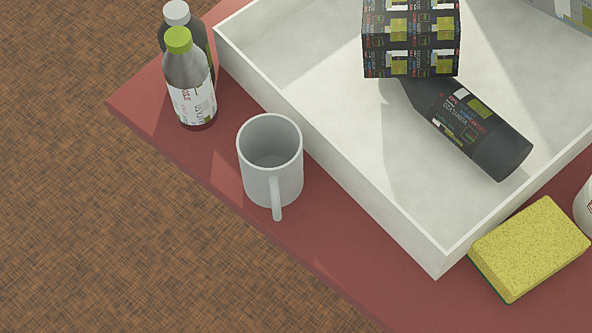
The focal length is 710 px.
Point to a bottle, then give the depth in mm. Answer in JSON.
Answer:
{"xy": [468, 124], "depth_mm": 830}

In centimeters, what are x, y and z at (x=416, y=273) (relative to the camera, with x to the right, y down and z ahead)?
(13.6, 12.1, 80.5)

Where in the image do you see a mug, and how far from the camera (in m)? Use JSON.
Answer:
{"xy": [271, 150], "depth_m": 0.868}

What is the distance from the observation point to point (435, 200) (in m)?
0.84

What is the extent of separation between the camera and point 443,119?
84.8cm

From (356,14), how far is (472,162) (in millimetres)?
270

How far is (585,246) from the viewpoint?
30.66 inches

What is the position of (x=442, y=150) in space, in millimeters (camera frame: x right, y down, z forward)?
(180, -19, 877)

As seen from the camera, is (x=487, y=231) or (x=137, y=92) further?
(x=137, y=92)

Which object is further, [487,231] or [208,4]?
[208,4]

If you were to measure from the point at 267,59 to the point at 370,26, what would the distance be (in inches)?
7.09

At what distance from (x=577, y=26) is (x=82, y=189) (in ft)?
4.56

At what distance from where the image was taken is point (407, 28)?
809mm

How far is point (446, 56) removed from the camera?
2.716 ft

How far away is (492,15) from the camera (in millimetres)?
977

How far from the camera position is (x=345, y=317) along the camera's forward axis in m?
1.73

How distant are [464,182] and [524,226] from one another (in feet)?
0.31

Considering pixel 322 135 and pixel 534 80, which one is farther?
pixel 534 80

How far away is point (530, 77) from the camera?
927 mm

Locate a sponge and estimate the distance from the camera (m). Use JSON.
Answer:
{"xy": [527, 250], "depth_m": 0.778}
